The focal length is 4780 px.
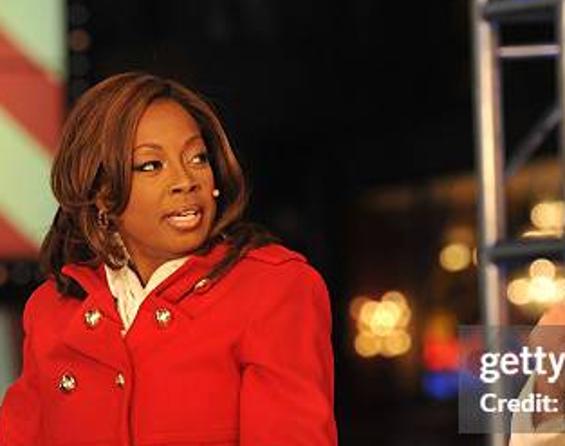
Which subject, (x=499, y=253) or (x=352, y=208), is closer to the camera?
(x=499, y=253)

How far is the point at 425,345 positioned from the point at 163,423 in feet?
75.4

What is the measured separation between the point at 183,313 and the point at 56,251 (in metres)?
0.43

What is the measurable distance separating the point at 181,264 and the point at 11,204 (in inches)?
303

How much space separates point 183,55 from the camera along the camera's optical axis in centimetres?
2819

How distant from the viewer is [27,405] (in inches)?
255

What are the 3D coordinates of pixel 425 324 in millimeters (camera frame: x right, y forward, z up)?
(883, 29566, -626)

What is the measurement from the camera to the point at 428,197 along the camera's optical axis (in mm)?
29662

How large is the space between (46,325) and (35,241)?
7.59m

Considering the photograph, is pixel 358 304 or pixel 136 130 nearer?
pixel 136 130

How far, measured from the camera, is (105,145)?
633cm

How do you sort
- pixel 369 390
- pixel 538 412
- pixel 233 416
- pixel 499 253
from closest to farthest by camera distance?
pixel 538 412, pixel 233 416, pixel 499 253, pixel 369 390

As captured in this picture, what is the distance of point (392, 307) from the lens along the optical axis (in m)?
30.1

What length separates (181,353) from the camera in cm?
618

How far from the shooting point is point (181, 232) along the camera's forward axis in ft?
20.7

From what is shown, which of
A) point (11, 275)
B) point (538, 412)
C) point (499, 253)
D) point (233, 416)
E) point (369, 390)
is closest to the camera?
point (538, 412)

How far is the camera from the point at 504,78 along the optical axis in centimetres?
2517

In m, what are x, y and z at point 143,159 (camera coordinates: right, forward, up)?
(-0.18, 6.34, 0.08)

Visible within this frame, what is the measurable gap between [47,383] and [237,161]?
390mm

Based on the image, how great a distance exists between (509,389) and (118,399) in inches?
51.0

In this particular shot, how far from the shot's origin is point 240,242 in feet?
20.9

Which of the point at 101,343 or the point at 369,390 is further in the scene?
the point at 369,390

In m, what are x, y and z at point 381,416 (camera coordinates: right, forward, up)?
(0.60, 28.73, -1.16)
